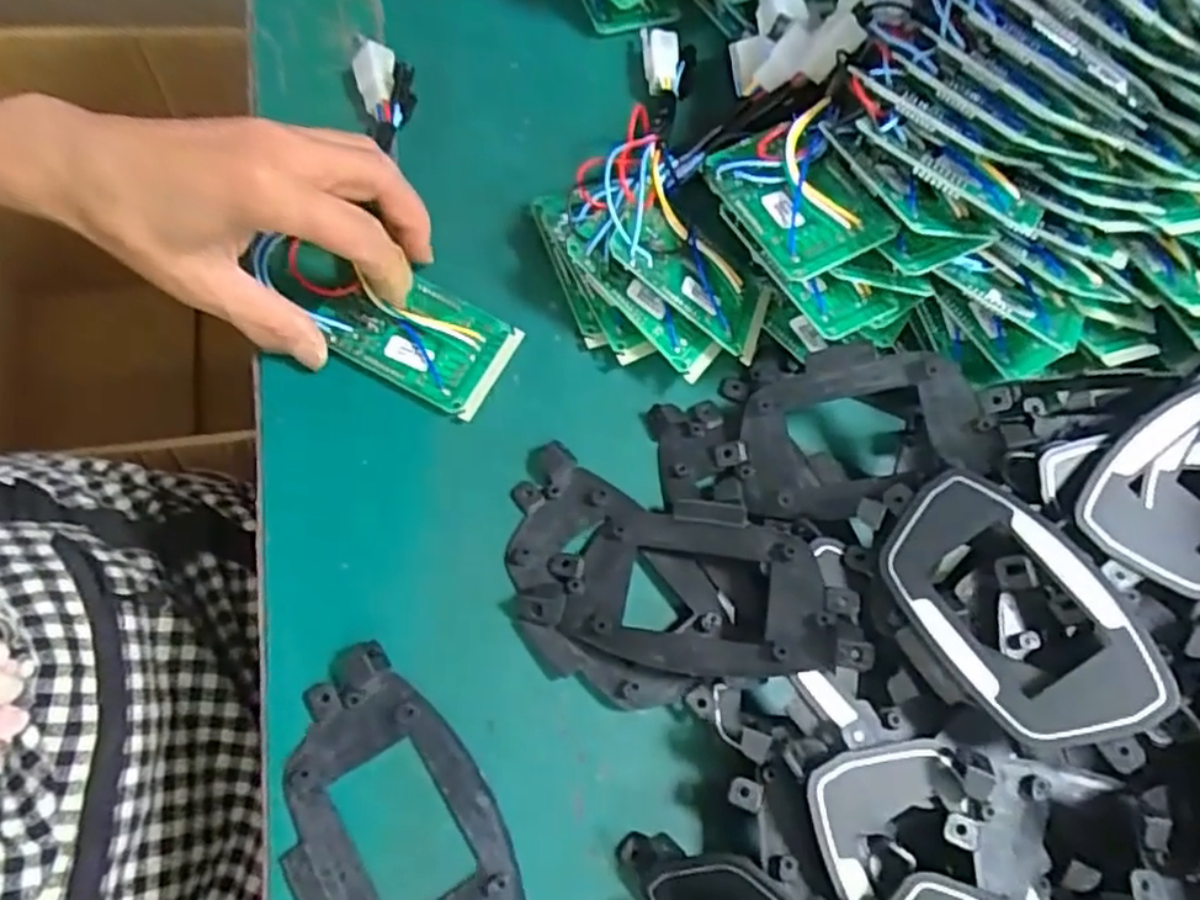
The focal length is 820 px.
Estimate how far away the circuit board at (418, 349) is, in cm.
35.6
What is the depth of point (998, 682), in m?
0.288
